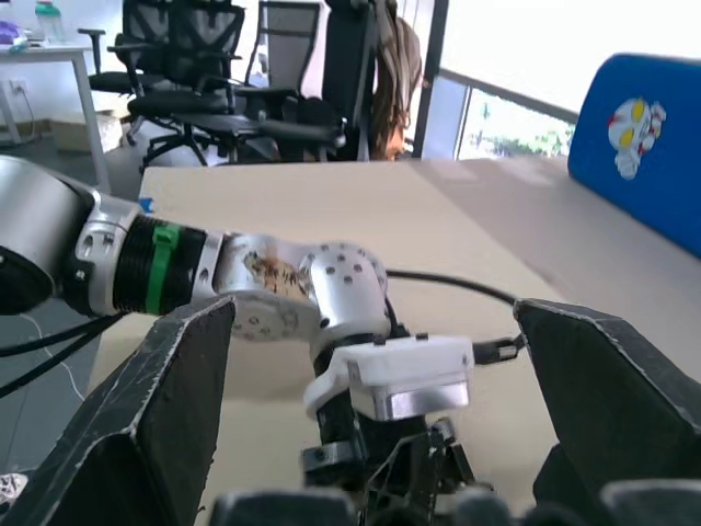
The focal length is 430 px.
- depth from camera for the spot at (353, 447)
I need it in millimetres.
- Seen from the camera, the spot at (353, 447) lies at a depth of 184 mm.
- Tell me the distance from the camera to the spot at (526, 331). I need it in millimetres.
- Looking through the camera, the spot at (526, 331) is about 101 mm away.
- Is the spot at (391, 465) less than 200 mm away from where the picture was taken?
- yes
